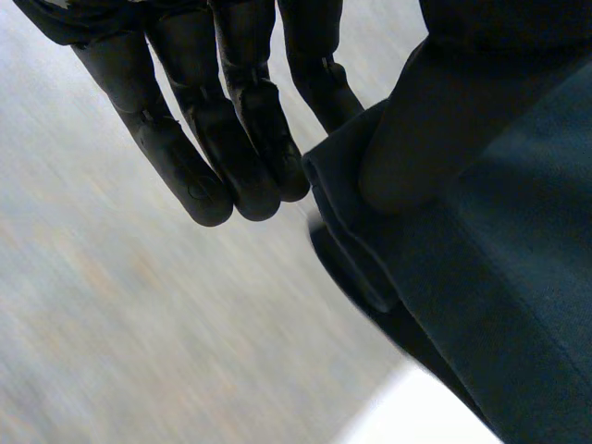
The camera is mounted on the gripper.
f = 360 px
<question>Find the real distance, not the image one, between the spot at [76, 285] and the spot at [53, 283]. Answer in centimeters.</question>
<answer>About 2.5 cm.</answer>
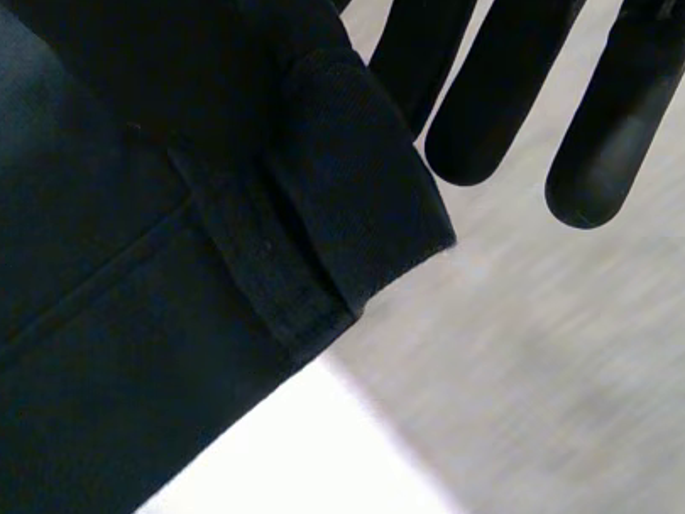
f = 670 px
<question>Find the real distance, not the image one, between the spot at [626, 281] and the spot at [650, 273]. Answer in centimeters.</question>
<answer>About 2.0 cm.</answer>
